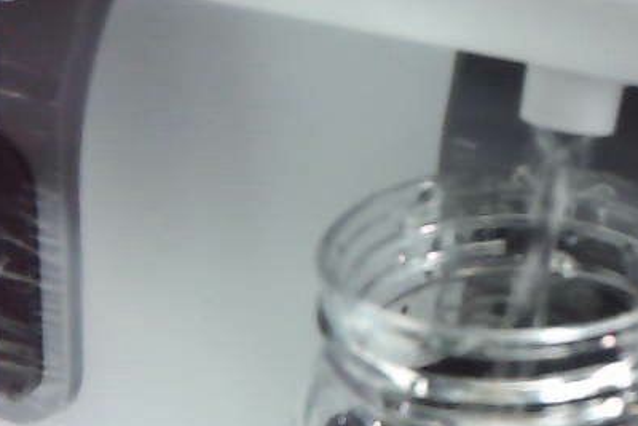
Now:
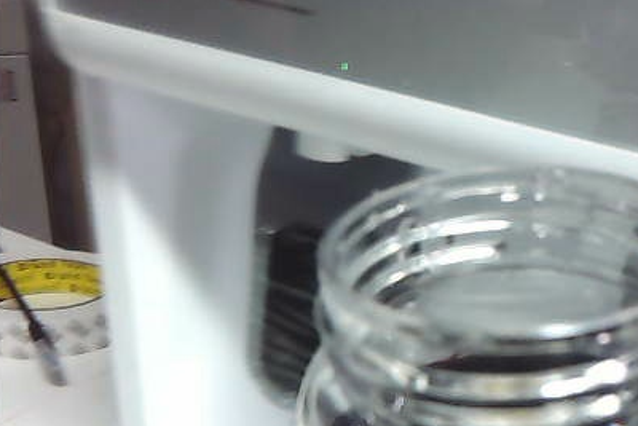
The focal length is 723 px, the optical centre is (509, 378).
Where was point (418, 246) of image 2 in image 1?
moved
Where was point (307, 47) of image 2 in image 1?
out of view
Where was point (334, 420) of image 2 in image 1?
moved
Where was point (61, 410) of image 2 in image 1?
out of view
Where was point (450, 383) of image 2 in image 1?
moved
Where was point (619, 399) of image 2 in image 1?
moved
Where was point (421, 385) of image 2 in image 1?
moved
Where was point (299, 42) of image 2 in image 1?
out of view
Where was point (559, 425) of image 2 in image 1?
moved
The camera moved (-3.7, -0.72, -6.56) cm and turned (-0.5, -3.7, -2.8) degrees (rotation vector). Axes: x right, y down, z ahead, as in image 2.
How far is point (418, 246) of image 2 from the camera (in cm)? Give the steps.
Match in image 1: it moved, so can't triangulate
Depth by eye ≈ 9.8 cm
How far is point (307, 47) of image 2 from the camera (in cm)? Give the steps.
Match in image 1: out of view, so can't triangulate
Depth by eye ≈ 15.7 cm
